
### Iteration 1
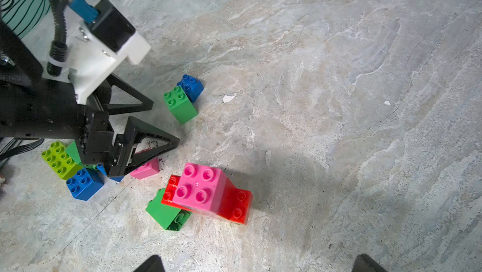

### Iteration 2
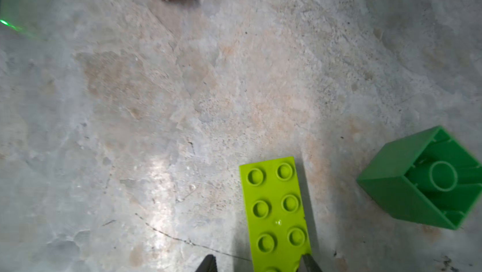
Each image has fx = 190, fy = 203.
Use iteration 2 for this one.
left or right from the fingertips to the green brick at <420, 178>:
Right
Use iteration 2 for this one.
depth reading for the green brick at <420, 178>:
9.5 cm
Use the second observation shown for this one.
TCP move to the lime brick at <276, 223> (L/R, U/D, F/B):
Right 1.1 cm, up 1.1 cm and forward 1.5 cm
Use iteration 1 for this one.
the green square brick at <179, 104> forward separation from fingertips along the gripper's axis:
22.9 cm
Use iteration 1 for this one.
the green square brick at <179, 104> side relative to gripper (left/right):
Left
